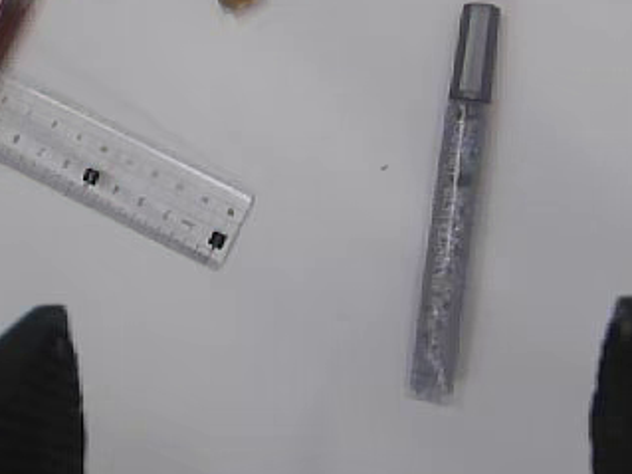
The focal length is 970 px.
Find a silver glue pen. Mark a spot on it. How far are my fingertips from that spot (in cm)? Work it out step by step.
Where the fingertips would meet: pixel (331, 329), depth: about 12.1 cm
Silver glue pen: pixel (436, 350), depth: about 30.8 cm
Forward = object depth - fingertip depth = 30.8 - 12.1 = 18.7 cm
Right of the fingertips: about 3.1 cm
Down from the fingertips: about 4.6 cm
Straight-line distance = sqrt(forward^2 + right^2 + down^2) = sqrt(18.7^2 + 3.1^2 + 4.6^2) = 19.5 cm
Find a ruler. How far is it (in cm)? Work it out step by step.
Location: (30, 131)
Edge pixels: (19, 171), (55, 98)
Size in the image = sqrt((55 - 19)^2 + (171 - 98)^2) = 81 px
Physical size: about 2.8 cm
Depth = focal length * physical size / size in the image = 970 * 2.8 / 81 = 33.5 cm
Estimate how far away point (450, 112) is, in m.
0.317
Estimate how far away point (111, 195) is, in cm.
34.0
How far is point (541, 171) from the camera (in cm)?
31.9
